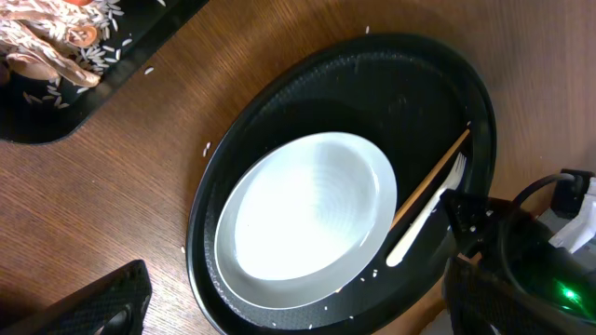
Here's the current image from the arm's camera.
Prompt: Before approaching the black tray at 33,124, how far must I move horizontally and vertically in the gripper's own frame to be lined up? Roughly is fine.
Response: left by 15 centimeters and up by 2 centimeters

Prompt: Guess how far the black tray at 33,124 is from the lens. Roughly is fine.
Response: 17 centimeters

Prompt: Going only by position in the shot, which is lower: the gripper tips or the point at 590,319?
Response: the point at 590,319

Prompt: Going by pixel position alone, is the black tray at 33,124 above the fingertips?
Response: yes

